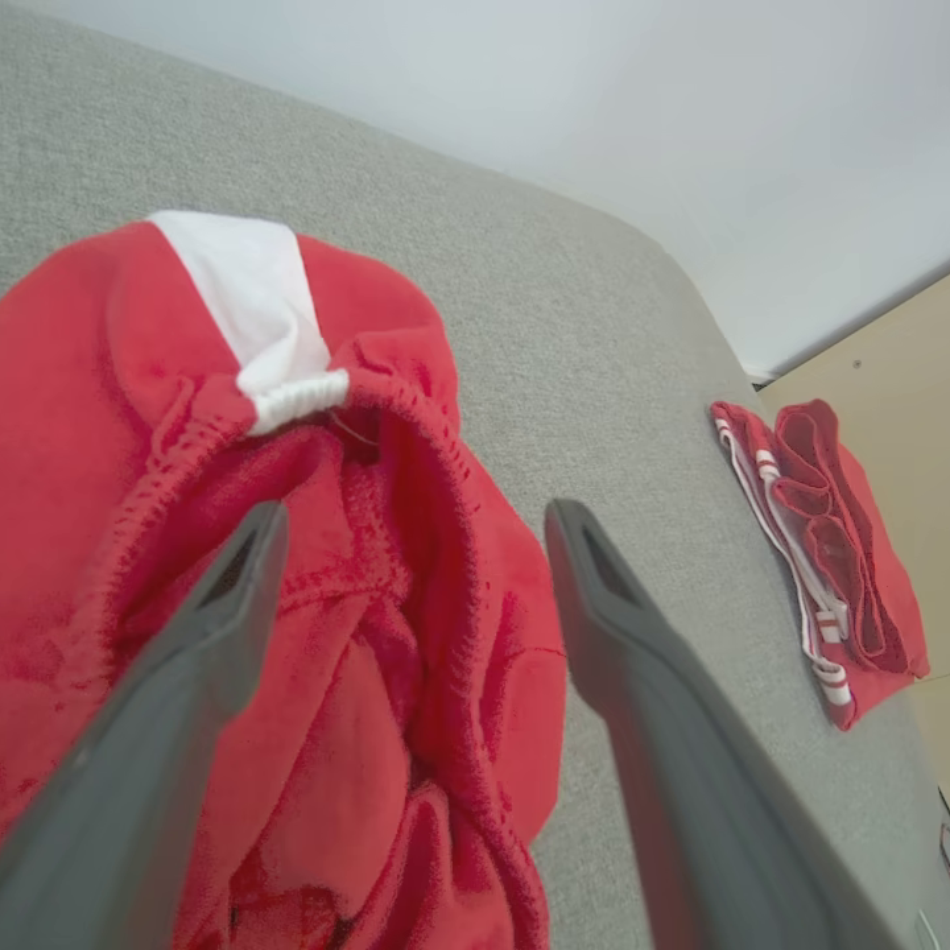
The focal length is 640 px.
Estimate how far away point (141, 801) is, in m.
0.064
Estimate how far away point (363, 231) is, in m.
0.283
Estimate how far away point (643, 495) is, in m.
0.306
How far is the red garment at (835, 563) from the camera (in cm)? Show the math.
Real span ≈ 16.2 cm
Edge pixels: (778, 416), (887, 695)
Span in pixels = √((887 − 778)² + (695 − 416)²) = 300 px
Depth = focal length × real span / span in pixels = 640 × 16.2 / 300 = 34.6 cm
